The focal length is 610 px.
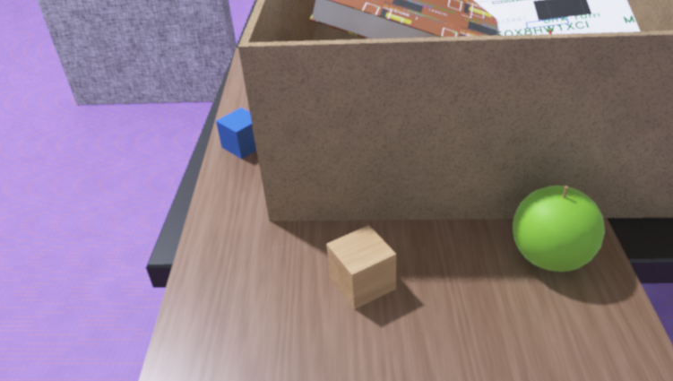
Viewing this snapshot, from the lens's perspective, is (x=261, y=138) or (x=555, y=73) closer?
(x=555, y=73)

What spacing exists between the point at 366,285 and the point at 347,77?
0.512 feet

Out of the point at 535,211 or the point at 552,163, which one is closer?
the point at 535,211

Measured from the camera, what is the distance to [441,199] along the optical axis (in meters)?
0.526

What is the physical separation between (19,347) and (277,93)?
3.380ft

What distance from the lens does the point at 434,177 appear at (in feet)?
1.681

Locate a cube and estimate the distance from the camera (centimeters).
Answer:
(362,266), 44.9 centimeters

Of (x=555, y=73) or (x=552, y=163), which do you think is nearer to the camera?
(x=555, y=73)

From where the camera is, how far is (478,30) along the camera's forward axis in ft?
1.749

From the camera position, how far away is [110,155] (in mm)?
1738

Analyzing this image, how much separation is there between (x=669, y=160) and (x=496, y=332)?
0.203 meters

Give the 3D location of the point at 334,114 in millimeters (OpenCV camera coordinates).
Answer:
(-1, -60, 479)

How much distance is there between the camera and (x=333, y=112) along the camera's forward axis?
47.8 centimetres

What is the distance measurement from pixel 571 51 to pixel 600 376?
22.6cm

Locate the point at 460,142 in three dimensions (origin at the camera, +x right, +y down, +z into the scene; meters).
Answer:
(0.099, -0.039, 0.488)

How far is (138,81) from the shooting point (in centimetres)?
190.2

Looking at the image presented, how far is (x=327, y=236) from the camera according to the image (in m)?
0.534

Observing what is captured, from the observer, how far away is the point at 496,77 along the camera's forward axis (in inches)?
17.73
